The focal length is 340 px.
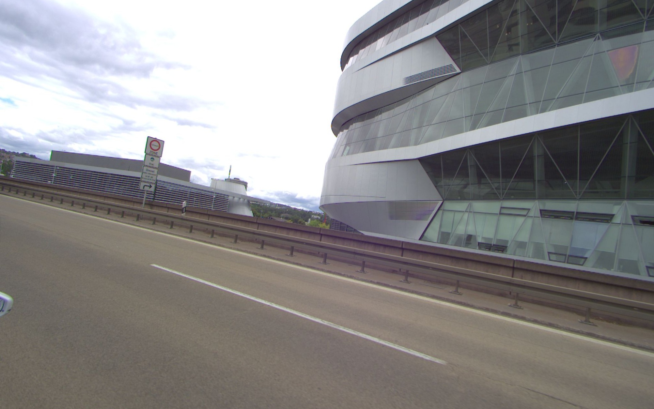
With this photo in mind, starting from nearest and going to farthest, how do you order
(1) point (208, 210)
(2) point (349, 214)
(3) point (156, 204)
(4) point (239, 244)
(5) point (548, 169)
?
1. (4) point (239, 244)
2. (1) point (208, 210)
3. (3) point (156, 204)
4. (5) point (548, 169)
5. (2) point (349, 214)

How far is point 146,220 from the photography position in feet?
57.0

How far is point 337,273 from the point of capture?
30.7ft

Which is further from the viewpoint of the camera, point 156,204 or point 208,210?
point 156,204

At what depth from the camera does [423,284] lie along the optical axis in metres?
9.14

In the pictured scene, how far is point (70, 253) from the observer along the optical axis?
7228 mm

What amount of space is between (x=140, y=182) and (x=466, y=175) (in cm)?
2999

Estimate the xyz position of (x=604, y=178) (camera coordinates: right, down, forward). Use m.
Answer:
(22.08, -2.72, 26.93)

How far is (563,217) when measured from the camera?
3170 cm

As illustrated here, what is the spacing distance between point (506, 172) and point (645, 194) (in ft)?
32.4

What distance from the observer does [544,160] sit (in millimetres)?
29496

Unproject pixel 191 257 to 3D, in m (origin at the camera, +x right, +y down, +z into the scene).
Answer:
(-3.59, 1.11, 8.83)

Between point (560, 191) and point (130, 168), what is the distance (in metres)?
32.5

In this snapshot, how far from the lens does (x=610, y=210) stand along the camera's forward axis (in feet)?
88.1

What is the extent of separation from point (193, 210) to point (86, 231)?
4.76 m

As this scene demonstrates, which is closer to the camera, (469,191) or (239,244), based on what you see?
(239,244)

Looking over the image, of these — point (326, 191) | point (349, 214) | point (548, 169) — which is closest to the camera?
point (548, 169)

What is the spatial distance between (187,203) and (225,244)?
136 inches

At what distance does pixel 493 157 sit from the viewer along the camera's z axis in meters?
32.5

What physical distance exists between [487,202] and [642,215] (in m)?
11.5

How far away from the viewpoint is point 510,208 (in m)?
32.1

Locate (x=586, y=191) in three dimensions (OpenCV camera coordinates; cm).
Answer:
(2139, -178, 2792)
